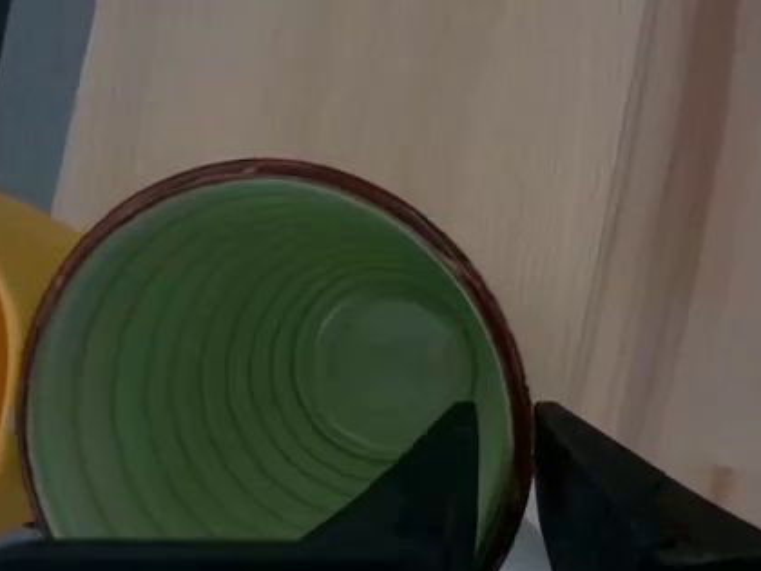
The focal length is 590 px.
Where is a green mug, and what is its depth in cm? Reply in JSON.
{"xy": [269, 327], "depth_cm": 14.9}
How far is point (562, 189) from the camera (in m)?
0.20
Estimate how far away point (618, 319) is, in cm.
33.9
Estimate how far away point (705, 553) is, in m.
0.06
